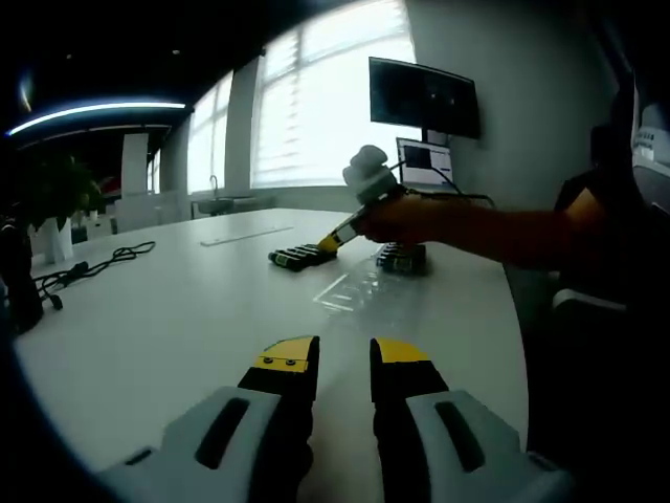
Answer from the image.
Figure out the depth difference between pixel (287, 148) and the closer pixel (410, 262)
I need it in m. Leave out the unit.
1.60
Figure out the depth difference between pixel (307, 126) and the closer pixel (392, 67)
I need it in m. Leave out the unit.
0.83
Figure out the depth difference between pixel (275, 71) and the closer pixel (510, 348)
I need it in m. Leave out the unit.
1.64
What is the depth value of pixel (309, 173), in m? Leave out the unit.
1.86
